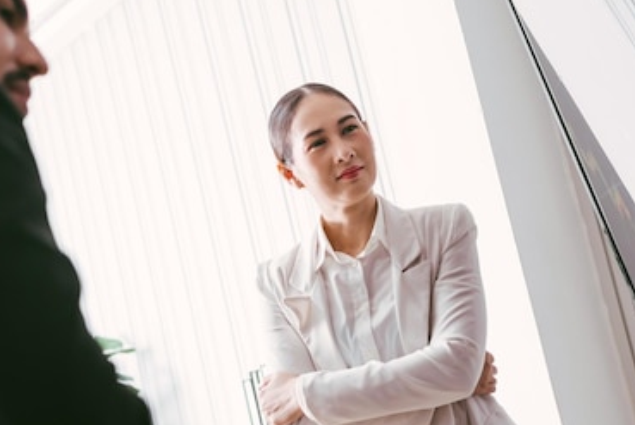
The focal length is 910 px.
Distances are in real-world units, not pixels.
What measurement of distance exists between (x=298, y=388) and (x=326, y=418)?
0.31 feet

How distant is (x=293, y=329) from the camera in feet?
6.30

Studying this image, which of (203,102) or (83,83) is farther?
(83,83)

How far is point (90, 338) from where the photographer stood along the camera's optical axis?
705mm

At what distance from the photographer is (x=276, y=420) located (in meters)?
1.81

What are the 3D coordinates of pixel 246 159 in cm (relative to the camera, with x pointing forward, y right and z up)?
(396, -31, 23)

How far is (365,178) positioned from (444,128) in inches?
37.8

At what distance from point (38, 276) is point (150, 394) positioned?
13.3ft

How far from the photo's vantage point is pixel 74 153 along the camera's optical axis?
16.6ft

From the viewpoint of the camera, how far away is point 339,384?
1.72m

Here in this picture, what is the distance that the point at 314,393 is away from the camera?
1.74m

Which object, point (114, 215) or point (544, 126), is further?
point (114, 215)

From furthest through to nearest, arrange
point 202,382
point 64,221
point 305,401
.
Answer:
point 64,221
point 202,382
point 305,401

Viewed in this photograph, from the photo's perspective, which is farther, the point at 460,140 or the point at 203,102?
the point at 203,102

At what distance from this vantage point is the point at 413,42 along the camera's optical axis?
2.89 metres

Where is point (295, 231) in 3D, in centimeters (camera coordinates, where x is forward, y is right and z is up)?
(378, -9, -8)

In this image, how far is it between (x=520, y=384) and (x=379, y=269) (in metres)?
1.03

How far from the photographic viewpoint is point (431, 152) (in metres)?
2.90

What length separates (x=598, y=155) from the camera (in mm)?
1484

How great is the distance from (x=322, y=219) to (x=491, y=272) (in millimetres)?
931

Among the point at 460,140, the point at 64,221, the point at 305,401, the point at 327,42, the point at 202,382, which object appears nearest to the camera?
the point at 305,401

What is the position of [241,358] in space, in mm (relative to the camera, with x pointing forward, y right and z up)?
(4022, -335, -647)

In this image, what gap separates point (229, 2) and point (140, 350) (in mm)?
1834
